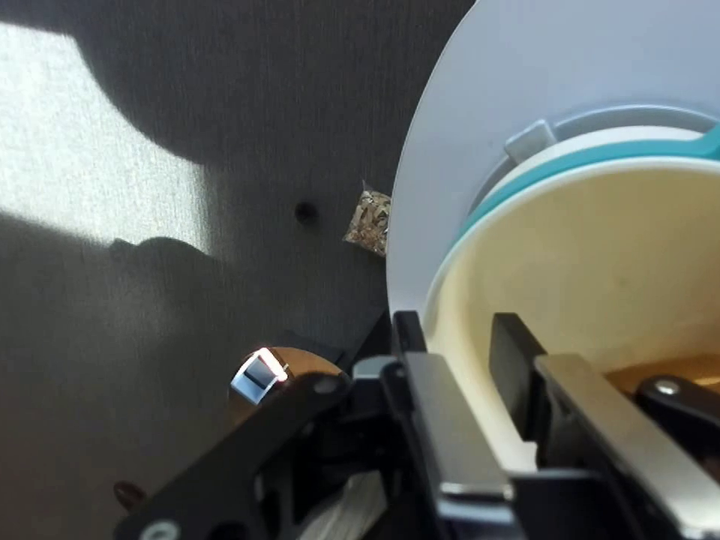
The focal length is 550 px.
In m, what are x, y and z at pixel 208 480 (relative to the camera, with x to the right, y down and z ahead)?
(-0.023, 0.033, 0.085)

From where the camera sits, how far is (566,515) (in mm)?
79

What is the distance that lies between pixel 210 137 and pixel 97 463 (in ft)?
6.207

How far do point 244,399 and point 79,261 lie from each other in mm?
1043

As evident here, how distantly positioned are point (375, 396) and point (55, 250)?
2371mm

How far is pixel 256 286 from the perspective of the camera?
187.6cm

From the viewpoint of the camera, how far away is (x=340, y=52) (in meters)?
1.454

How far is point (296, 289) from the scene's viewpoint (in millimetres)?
1820

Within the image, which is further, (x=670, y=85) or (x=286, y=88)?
(x=286, y=88)

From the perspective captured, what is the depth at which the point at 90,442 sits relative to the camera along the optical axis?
2654mm

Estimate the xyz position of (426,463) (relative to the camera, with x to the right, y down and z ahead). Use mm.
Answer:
(11, 32, 92)

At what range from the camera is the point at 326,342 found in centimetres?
186.7

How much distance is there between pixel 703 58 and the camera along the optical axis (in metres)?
0.192

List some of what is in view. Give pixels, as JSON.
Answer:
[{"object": "pot", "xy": [625, 239]}]

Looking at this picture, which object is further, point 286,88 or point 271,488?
point 286,88

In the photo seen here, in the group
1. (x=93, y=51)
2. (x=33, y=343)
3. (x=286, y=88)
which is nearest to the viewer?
(x=286, y=88)

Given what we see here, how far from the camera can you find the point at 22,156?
79.57 inches

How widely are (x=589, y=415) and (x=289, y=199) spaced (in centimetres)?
162.4
